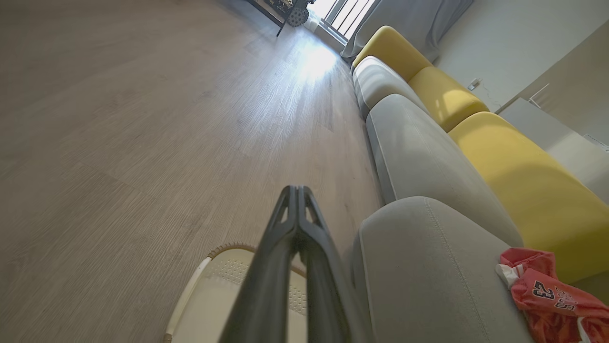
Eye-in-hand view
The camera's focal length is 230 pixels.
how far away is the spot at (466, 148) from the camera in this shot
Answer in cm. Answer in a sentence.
From the lens, the spot at (466, 148) is about 150.3 cm away.
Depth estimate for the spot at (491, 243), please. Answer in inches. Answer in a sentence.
The camera sees the spot at (491, 243) at a depth of 22.1 in.
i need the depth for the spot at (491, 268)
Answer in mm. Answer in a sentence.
From where the picture was taken, the spot at (491, 268) is about 476 mm away.
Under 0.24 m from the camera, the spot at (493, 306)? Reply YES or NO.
NO
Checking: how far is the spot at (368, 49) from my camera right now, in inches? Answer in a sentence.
The range from the camera to the spot at (368, 49) is 105.0 in.
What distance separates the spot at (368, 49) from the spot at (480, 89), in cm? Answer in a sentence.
The vector from the spot at (368, 49) to the spot at (480, 89) has a length of 123.1 cm.
